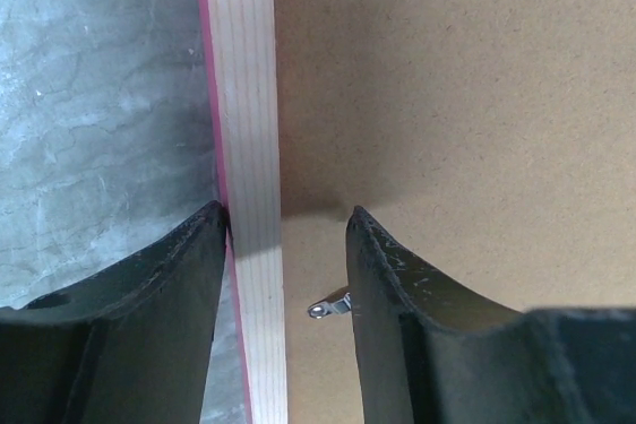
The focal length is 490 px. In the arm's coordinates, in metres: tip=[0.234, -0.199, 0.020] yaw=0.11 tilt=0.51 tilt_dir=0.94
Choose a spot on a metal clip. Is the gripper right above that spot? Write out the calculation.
Metal clip: pixel (336, 304)
Where the gripper would land: (281, 203)
Error right in the picture: about 0.019 m
Error up in the picture: about -0.049 m
Picture right, in the arm's axes = (cos(yaw), sin(yaw)) = (cos(0.11), sin(0.11)) = (0.994, 0.110)
Picture up, in the arm's axes = (-sin(yaw), cos(yaw)) = (-0.110, 0.994)
Move = error right * picture right + error up * picture up = 0.019 * (0.994, 0.110) + (-0.049) * (-0.110, 0.994) = (0.024, -0.047) m
New position = tip + move = (0.234, -0.199) + (0.024, -0.047) = (0.258, -0.246) m
Distance to move = sqrt(0.024^2 + (-0.047)^2) = 0.053 m
Lined up (within 0.02 m)? 0.053 >= 0.02, so no
